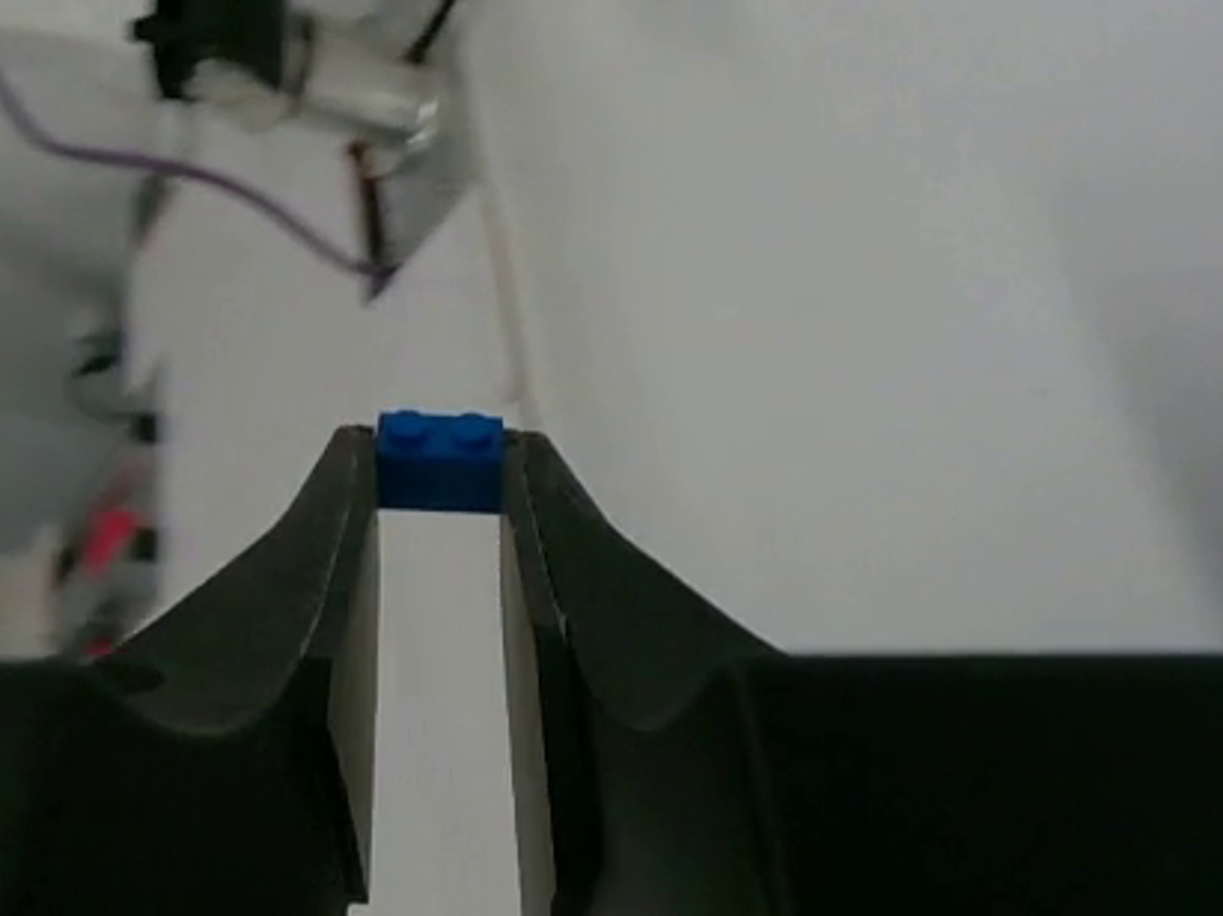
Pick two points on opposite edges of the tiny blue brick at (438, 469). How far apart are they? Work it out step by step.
Real span ≈ 1.1 cm
Edge pixels: (437, 510), (440, 418)
Span in the image = sqrt((440 - 437)^2 + (510 - 418)^2) = 92 px
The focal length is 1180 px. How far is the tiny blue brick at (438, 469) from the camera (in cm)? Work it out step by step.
Depth = focal length * real span / span in the image = 1180 * 1.1 / 92 = 14.1 cm
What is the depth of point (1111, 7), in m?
0.326
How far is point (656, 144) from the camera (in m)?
0.496
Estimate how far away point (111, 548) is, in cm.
102.3
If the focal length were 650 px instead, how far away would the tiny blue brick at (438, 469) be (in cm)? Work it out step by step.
Depth = focal length * real span / span in the image = 650 * 1.1 / 92 = 7.8 cm
